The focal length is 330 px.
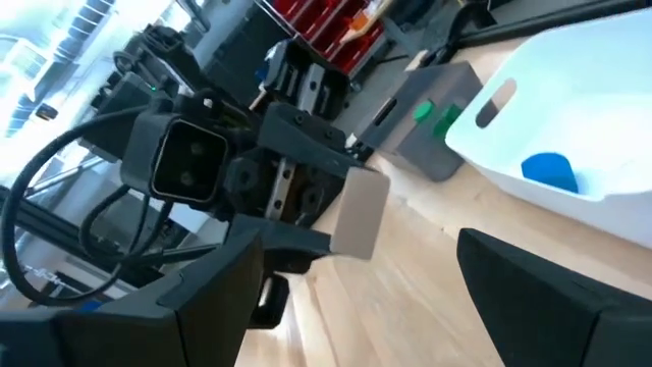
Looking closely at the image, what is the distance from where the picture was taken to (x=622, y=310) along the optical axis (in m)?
0.057

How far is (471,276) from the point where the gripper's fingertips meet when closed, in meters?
0.035

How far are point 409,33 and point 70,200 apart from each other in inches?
168.88

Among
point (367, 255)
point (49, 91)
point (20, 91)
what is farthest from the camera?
point (49, 91)

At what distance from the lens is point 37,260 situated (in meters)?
3.377

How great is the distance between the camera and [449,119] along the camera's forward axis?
38.3cm

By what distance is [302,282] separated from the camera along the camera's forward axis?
0.543 metres

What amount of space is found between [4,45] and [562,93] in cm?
395.7

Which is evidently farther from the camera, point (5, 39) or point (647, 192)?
point (5, 39)

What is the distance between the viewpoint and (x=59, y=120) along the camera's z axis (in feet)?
11.275

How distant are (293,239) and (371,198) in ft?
0.161

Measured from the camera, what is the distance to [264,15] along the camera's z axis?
3.511 m

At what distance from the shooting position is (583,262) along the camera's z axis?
0.236 meters

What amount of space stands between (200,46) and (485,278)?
4.139 metres

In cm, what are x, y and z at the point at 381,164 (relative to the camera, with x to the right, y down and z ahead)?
(9.6, -3.6, 58.2)

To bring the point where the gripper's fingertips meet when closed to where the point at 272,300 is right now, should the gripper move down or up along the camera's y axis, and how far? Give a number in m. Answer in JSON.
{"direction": "down", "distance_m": 0.060}

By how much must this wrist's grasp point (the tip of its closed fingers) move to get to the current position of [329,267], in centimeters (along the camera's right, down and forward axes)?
(-0.7, 10.8, 39.6)

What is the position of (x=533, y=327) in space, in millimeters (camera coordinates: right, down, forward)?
(46, 32, 72)

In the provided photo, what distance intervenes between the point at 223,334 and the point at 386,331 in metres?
0.301

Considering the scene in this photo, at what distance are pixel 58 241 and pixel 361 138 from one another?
53.0 centimetres

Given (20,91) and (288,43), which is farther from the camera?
(20,91)

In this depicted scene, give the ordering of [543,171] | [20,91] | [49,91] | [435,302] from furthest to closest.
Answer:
1. [49,91]
2. [20,91]
3. [435,302]
4. [543,171]

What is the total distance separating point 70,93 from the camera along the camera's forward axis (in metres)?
3.419

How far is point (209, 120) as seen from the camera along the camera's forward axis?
0.194 meters

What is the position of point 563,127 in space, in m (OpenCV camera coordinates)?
(0.230, -0.055, 0.317)

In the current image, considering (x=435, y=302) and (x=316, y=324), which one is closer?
(x=435, y=302)

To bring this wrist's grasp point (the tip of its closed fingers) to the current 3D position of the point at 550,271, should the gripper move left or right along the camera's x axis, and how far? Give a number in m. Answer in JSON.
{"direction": "right", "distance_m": 0.039}
